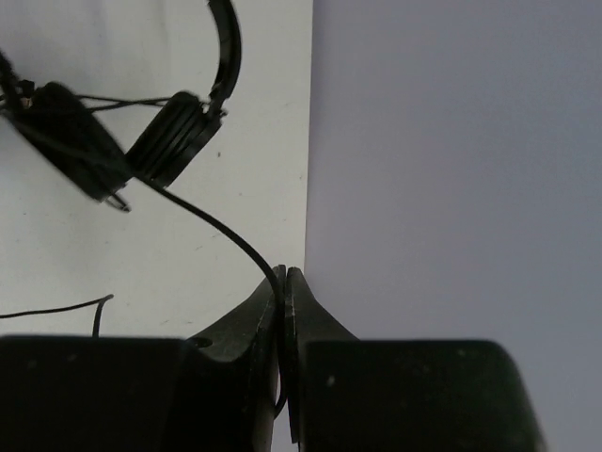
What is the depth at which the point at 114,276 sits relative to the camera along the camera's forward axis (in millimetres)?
400

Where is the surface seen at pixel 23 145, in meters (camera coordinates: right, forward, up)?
(-0.233, 0.304, 0.072)

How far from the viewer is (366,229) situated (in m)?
0.653

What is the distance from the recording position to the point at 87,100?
0.338m

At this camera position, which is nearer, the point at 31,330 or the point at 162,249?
the point at 31,330

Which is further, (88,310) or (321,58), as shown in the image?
(321,58)

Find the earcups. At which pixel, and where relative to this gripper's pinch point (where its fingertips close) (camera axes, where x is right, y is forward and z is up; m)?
[175,136], offset (-0.076, 0.089, 0.079)

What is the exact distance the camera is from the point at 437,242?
1.932 feet

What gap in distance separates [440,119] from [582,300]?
319 millimetres

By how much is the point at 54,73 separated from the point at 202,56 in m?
0.170

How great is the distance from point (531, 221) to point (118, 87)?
21.09 inches

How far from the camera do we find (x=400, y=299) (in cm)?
65.6

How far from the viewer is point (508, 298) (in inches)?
21.74

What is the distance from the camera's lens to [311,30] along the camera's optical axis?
59.3 centimetres

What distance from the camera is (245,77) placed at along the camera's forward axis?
49.7 centimetres

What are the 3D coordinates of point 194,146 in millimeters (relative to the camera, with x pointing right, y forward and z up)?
(-72, 248, 58)

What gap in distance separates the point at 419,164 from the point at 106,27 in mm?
440

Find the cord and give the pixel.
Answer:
(212, 221)

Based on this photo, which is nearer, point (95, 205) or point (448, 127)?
point (95, 205)
